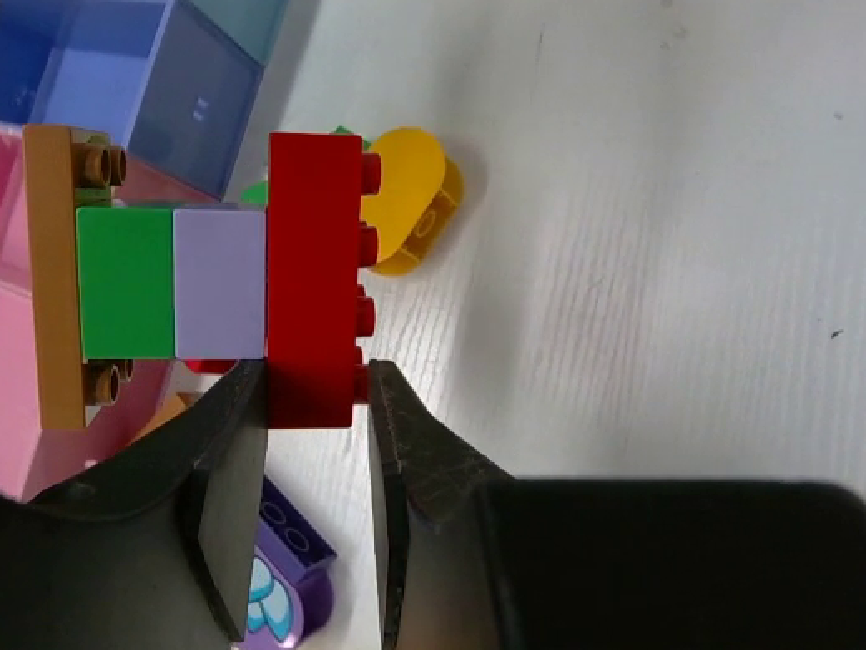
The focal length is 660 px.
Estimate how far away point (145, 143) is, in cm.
29.3
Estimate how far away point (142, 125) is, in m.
0.288
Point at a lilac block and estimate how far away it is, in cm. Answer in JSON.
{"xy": [218, 245], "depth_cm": 13.5}
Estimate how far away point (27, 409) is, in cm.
38.4
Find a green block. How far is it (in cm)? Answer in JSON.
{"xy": [123, 241], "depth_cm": 13.2}
